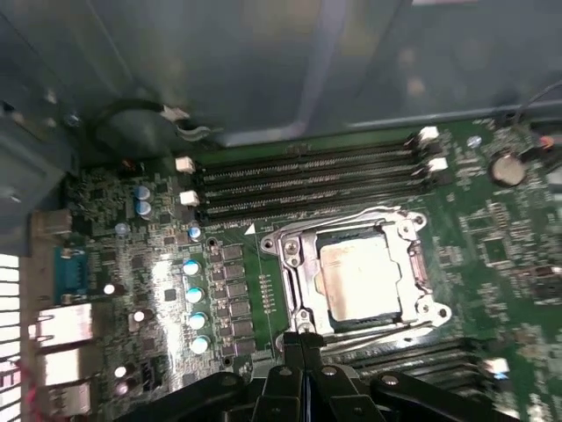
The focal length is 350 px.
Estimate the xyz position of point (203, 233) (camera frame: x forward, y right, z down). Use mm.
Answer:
(203, -44, 11)

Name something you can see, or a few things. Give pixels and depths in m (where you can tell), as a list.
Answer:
- thin wire lever (366, 210)
- cpu cover (303, 279): 0.197 m

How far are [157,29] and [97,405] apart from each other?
0.178m

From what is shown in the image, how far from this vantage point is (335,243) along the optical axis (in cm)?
20.2

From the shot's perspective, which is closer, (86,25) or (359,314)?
(86,25)

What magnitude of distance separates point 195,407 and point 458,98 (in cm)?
21.3

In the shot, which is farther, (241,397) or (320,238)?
(320,238)

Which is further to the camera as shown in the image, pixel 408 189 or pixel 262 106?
pixel 408 189

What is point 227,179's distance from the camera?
210mm

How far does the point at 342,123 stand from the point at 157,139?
109 millimetres

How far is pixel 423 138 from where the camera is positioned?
211 millimetres

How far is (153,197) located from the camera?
0.204 m

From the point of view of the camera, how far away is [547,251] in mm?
218

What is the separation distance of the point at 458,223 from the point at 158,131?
0.613 ft

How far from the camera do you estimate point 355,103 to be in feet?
0.636

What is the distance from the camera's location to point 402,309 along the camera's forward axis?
196 millimetres

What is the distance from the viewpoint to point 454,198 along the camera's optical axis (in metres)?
0.221

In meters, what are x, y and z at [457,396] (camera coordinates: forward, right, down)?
(0.098, 0.050, 0.051)
